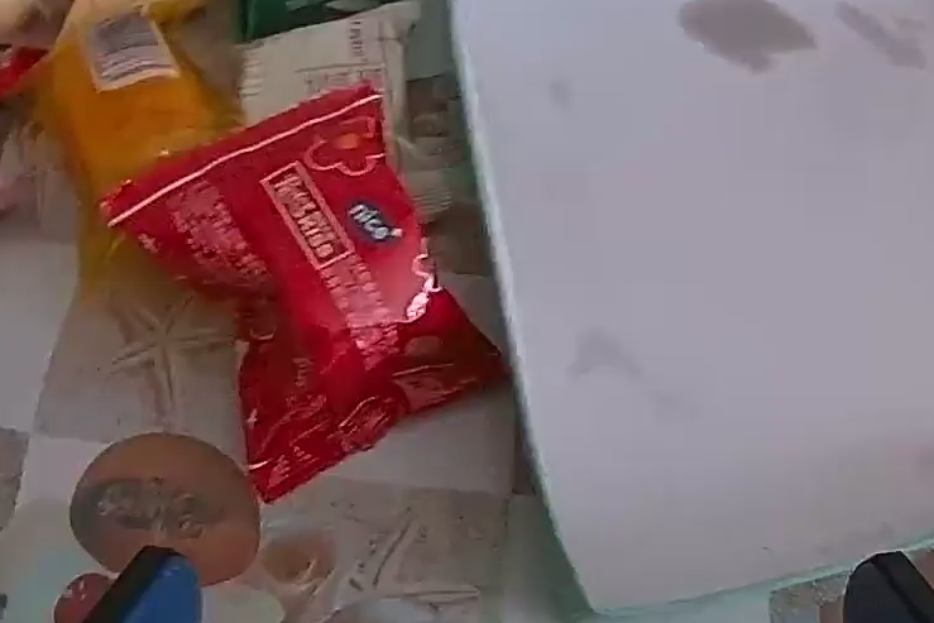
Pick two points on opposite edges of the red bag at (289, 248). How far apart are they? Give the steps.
True size ≈ 8.4 cm
Opposite edges: (230, 135), (386, 431)
Size in pixels = sqrt((386 - 230)^2 + (431 - 135)^2) = 335 px
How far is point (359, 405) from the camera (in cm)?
18.4
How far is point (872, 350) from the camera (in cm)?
21.4
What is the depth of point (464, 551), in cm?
18.1
